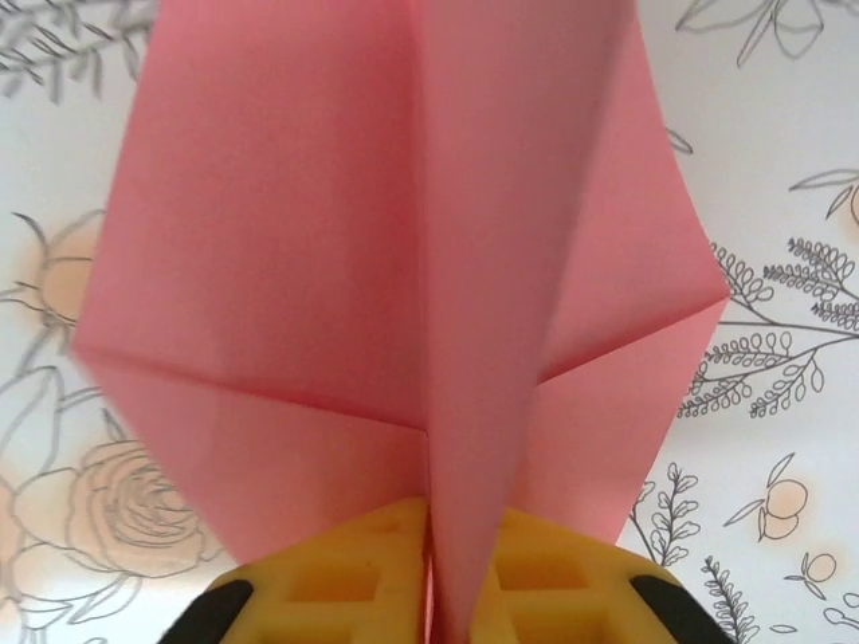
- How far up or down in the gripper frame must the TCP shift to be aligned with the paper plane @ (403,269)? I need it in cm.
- 4.4 cm up
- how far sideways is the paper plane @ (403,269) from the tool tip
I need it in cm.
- 0.6 cm to the left
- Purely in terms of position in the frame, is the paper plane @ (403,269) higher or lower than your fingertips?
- higher
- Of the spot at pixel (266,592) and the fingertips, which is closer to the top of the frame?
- the fingertips
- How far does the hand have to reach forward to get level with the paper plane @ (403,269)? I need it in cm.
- ~0.8 cm
